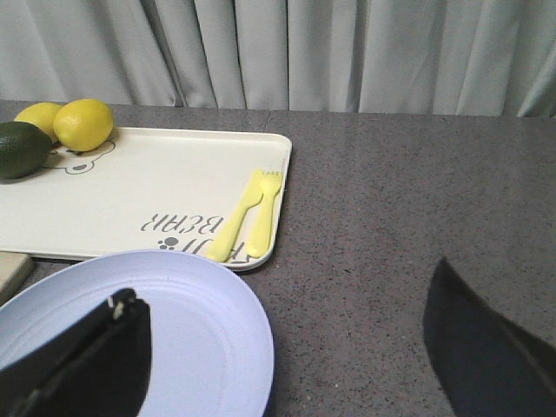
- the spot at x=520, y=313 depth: 360 millimetres
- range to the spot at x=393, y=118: 668 millimetres
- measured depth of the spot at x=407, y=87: 658 millimetres
